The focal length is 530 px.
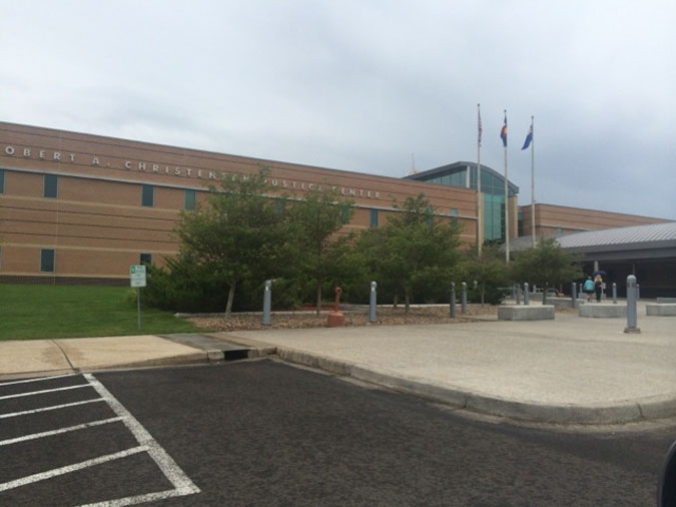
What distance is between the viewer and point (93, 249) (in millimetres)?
37531

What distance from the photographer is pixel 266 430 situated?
5062 mm

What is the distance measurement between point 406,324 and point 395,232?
3763mm

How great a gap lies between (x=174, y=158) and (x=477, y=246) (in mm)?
24547

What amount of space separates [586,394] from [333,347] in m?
5.29

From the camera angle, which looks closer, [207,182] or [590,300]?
[207,182]

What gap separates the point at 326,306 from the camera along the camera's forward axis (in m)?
22.9

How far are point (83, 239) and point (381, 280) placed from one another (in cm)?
2654

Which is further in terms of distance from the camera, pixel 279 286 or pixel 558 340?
pixel 279 286

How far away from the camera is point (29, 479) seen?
3779 mm

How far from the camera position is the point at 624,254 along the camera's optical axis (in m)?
43.8

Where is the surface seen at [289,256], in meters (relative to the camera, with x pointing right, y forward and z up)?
(-1.41, 15.54, -0.07)

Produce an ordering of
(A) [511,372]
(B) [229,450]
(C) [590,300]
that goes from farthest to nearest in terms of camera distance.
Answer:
(C) [590,300] → (A) [511,372] → (B) [229,450]

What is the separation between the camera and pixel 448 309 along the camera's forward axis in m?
24.5

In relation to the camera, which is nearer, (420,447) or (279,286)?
(420,447)

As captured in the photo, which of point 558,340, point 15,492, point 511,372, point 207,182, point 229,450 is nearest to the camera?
point 15,492

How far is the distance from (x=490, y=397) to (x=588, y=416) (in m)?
0.99

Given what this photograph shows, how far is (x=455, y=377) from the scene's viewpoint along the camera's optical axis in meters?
7.18

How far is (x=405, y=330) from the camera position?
14.3 m

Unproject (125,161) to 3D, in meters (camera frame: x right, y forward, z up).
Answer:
(-15.49, 38.66, 6.68)

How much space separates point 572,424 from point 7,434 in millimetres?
5498

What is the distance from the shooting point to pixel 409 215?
2042cm

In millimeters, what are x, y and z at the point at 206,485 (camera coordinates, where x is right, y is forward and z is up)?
(-906, 3658, -1600)
